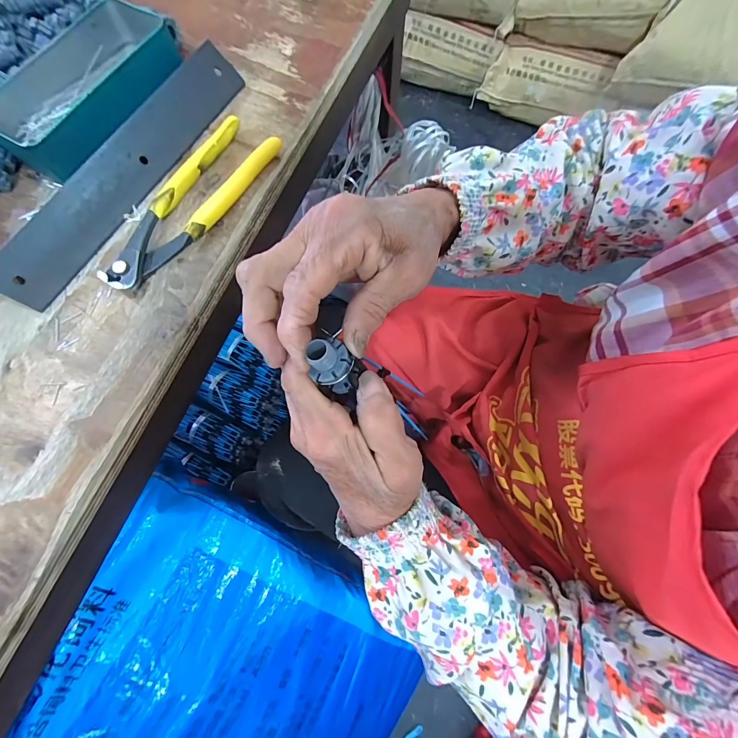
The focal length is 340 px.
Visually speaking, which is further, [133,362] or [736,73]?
[736,73]

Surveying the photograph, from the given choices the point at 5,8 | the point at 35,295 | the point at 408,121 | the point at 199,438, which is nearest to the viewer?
the point at 35,295

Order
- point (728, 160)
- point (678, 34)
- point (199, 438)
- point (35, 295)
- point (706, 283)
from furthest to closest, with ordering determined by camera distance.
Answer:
point (678, 34) > point (199, 438) > point (35, 295) > point (706, 283) > point (728, 160)

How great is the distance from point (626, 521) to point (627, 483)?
0.024 meters

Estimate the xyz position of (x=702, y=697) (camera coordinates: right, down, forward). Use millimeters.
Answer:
(166, 164, 167)

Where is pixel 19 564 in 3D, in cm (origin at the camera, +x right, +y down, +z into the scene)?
(-20.4, 11.4, 19.6)

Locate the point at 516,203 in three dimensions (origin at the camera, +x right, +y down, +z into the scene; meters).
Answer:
(0.101, -0.114, 0.230)

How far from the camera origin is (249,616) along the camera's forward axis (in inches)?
21.99

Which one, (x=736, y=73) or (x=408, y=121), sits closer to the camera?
(x=736, y=73)

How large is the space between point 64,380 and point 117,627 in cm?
46.7

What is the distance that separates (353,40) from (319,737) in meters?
0.994

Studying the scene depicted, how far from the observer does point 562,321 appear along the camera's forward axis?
0.361 metres

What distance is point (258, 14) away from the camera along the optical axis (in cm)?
32.4

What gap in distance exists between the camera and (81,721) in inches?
17.93

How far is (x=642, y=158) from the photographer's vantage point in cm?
22.6

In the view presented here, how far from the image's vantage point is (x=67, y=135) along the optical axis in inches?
9.83

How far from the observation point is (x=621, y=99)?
1.135 m

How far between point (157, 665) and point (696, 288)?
0.765m

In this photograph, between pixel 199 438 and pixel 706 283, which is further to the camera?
pixel 199 438

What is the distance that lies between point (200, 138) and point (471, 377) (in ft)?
1.126

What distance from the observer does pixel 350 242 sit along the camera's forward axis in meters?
0.158

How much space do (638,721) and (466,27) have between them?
168.1 cm

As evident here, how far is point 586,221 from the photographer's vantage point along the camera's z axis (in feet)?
0.906
